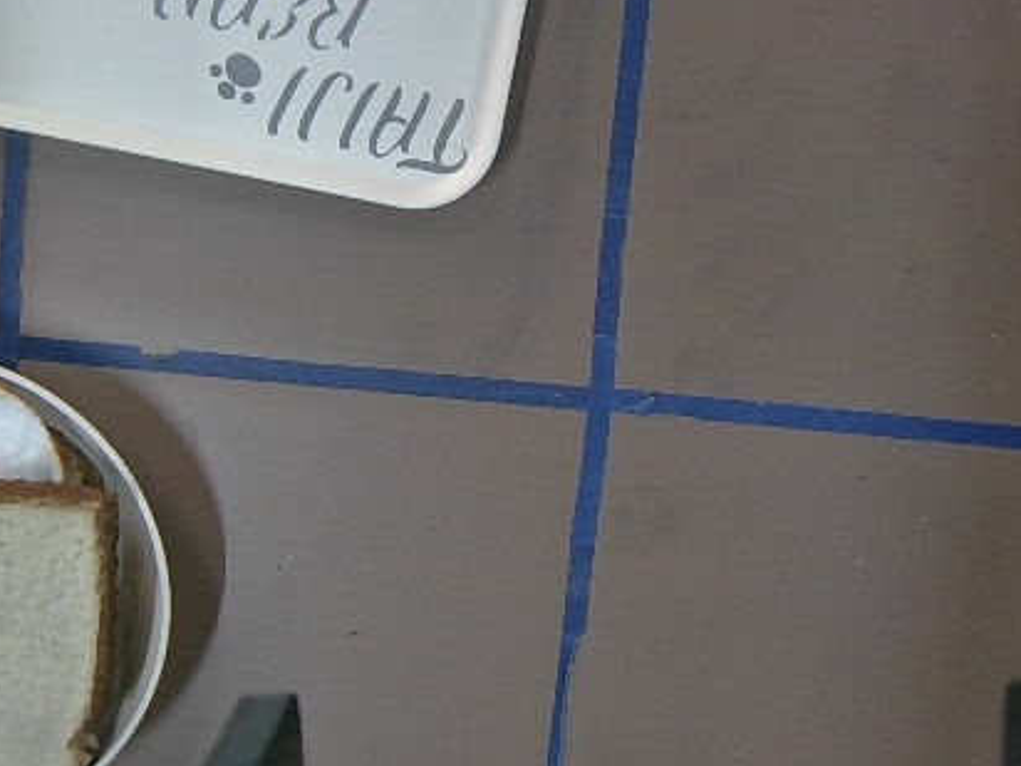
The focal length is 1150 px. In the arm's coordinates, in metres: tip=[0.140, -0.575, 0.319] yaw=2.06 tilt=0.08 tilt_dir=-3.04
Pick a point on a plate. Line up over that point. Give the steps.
Plate: at (147, 546)
Where the gripper would land: (569, 409)
Offset right in the picture ≈ -0.176 m
Offset up in the picture ≈ -0.051 m
Picture right, in the arm's axes = (cos(yaw), sin(yaw)) = (cos(2.06), sin(2.06)) = (-0.470, 0.883)
Picture up, in the arm's axes = (-sin(yaw), cos(yaw)) = (-0.883, -0.470)
Move = offset right * picture right + offset up * picture up = -0.176 * (-0.470, 0.883) + (-0.051) * (-0.883, -0.470) = (0.128, -0.131) m
Goal = tip + move = (0.140, -0.575) + (0.128, -0.131) = (0.268, -0.706) m
Distance to move = sqrt(0.128^2 + (-0.131)^2) = 0.183 m
Lined up already (within 0.02 m)? 0.183 >= 0.02, so no
